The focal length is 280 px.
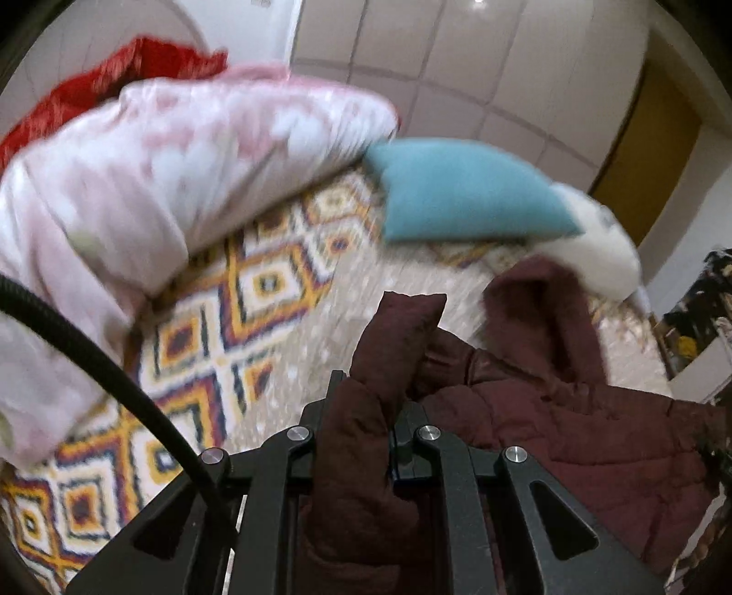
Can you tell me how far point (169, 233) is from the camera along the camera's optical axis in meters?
0.246

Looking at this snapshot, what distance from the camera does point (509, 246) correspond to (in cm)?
56.3

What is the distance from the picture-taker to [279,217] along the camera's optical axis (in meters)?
0.467

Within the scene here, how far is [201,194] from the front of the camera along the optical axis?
0.272 meters

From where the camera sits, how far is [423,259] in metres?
0.453

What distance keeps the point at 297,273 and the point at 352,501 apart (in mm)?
350

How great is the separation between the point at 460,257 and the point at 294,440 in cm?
47.4

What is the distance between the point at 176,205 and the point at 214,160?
7.7 cm

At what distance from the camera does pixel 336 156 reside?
52.8 cm

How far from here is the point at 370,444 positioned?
77 mm

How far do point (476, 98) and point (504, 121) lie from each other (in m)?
0.212

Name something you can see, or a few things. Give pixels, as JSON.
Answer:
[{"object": "maroon quilted jacket", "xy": [572, 412]}]

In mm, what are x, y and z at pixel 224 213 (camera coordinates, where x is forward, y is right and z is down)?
(328, -185, -123)

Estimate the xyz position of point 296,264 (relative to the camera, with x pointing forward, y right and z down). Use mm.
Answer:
(399, -99, -60)

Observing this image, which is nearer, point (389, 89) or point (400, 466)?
point (400, 466)

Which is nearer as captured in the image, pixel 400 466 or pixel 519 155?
pixel 400 466

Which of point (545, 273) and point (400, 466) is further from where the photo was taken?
point (545, 273)

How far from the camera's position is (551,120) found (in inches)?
44.26
